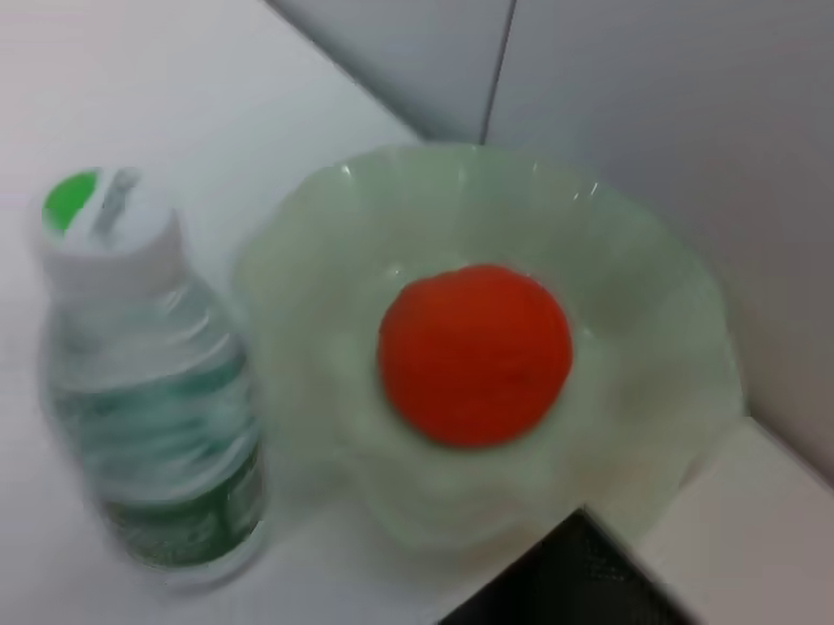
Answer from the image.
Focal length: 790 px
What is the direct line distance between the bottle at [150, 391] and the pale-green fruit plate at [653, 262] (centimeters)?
The segment joining the bottle and the pale-green fruit plate has a length of 25.0 centimeters.
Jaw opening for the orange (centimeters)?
The orange is roughly 8.0 centimeters across.
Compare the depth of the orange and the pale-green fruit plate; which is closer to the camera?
Depth-wise, of the orange and the pale-green fruit plate, the nearer is the orange.
